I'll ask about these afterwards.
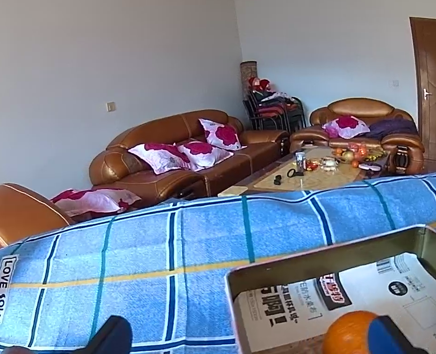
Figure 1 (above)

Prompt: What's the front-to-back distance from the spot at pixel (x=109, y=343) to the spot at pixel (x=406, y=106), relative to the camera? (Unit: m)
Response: 3.17

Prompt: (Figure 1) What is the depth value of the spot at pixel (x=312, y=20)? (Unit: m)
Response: 3.64

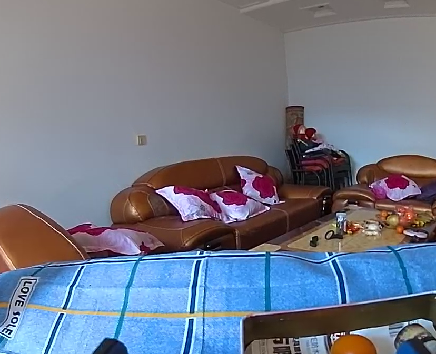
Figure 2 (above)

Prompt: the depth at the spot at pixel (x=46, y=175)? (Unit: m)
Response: 2.13

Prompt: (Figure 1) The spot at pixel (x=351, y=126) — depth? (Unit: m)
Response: 3.02

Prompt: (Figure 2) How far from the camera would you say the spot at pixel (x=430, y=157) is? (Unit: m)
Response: 3.39

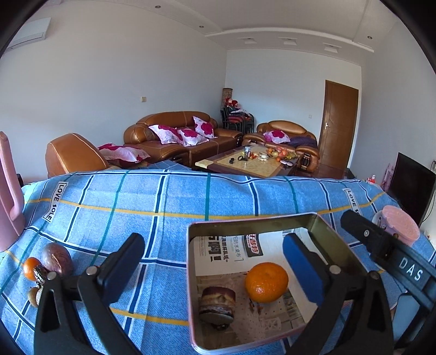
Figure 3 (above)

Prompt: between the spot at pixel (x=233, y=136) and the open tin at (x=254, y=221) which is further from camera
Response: spot at pixel (x=233, y=136)

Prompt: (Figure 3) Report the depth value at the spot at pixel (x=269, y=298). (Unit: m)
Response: 0.13

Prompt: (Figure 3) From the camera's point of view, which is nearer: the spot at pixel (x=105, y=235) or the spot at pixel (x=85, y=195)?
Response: spot at pixel (x=105, y=235)

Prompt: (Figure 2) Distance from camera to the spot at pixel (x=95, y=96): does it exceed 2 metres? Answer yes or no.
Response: yes

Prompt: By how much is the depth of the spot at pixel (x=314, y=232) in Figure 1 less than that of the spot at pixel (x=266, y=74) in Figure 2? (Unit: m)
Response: 3.94

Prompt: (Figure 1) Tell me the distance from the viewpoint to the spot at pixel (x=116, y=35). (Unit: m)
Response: 2.53

